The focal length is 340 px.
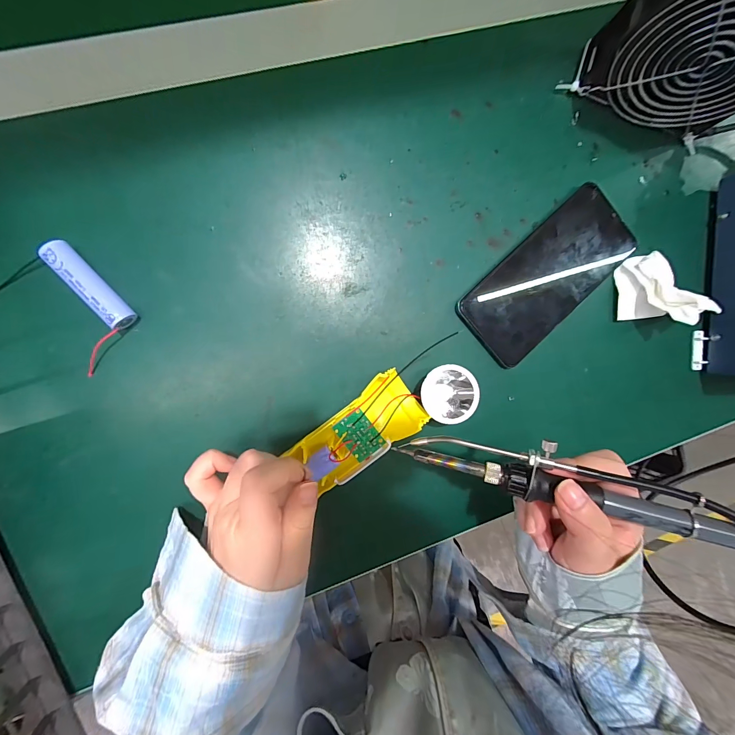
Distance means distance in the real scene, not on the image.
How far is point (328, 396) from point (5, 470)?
0.769 feet

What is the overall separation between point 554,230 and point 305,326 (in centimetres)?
22.1

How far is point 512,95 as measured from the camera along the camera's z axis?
0.28 m

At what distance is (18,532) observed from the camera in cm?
24.5

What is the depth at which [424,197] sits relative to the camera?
10.87 inches

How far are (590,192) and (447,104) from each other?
0.457 ft

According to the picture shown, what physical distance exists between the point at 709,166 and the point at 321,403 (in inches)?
16.34

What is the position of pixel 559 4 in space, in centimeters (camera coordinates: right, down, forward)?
(16.0, -30.3, 28.3)

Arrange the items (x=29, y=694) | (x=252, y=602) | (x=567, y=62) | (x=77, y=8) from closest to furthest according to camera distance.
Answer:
1. (x=252, y=602)
2. (x=29, y=694)
3. (x=567, y=62)
4. (x=77, y=8)

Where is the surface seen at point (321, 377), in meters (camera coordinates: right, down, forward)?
(-0.037, 0.008, 0.273)

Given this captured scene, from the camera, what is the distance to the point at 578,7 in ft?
0.94

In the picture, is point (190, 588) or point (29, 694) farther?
point (29, 694)

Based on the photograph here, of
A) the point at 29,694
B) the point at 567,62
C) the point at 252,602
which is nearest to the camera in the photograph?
the point at 252,602

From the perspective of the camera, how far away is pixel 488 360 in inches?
11.35

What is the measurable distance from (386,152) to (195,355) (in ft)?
0.72

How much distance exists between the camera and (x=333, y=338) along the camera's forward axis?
27.1 cm

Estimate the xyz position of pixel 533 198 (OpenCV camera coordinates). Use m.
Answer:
(0.142, -0.145, 0.290)

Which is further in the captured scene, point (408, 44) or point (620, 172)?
point (620, 172)

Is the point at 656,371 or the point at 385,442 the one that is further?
the point at 656,371

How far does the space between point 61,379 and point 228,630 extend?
8.09 inches

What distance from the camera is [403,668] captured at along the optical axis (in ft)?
0.81

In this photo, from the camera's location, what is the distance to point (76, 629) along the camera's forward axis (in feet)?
0.82

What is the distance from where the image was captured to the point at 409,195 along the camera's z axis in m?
0.27
